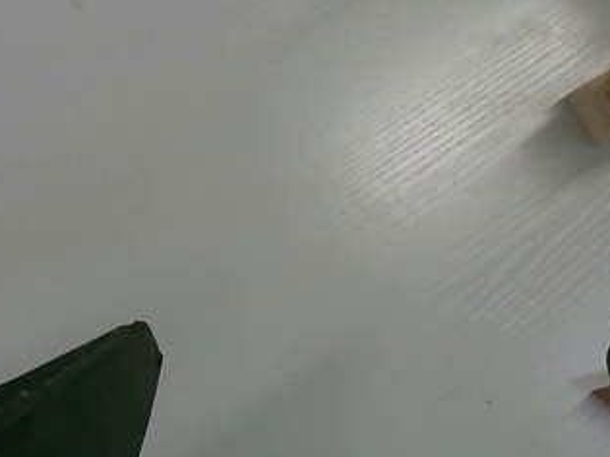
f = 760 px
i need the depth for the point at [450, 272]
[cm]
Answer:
Approximately 36.0 centimeters.
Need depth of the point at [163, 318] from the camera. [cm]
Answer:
It's roughly 35.6 centimeters from the lens.
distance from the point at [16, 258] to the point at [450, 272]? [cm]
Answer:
It's about 19.6 centimeters.
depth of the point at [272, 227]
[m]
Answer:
Looks like 0.358 meters.
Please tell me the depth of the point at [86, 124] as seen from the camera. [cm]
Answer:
Somewhere near 35.7 centimeters.
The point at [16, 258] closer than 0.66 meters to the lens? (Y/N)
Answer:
Y
